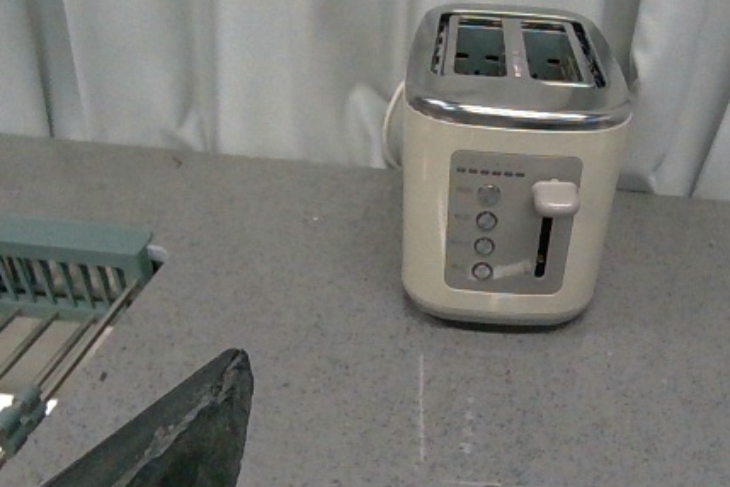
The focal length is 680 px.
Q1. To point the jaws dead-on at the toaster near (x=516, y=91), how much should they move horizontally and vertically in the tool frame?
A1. right 23 mm, then down 61 mm

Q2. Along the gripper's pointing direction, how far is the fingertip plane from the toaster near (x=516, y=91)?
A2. about 343 mm

